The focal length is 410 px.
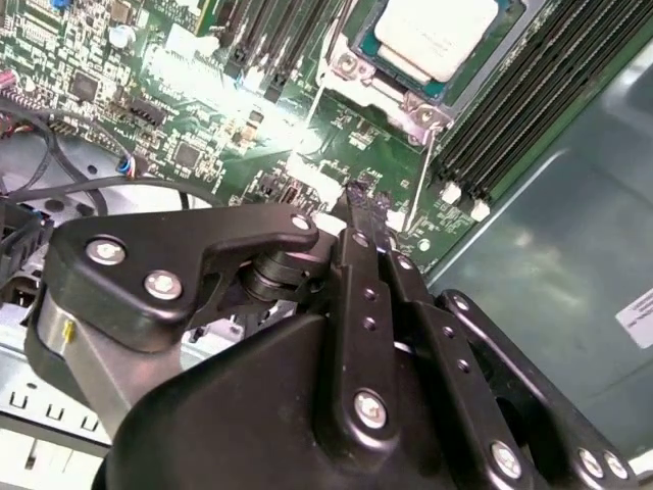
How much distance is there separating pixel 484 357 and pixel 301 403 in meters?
0.061

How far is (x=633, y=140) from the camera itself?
0.171 metres

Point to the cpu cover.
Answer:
(347, 68)

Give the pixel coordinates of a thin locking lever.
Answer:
(417, 194)

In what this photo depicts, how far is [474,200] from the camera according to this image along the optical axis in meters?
0.216

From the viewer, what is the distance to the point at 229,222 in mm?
98

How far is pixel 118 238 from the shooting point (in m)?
0.074

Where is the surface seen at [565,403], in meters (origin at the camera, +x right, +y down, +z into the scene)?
(0.057, 0.038, 0.095)

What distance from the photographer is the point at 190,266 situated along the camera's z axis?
0.256 feet

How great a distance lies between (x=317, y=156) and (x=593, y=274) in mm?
139

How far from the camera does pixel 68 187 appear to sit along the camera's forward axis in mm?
213

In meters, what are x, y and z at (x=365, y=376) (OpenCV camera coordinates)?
(0.007, 0.023, 0.068)

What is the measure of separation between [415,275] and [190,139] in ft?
0.497

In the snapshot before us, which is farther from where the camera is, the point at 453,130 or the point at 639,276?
the point at 453,130

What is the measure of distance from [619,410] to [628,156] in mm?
106

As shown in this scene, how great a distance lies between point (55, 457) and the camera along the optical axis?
45.7 cm

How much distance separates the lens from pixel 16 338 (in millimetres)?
192

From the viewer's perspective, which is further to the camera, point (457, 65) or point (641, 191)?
point (457, 65)

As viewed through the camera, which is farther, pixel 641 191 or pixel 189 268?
pixel 641 191
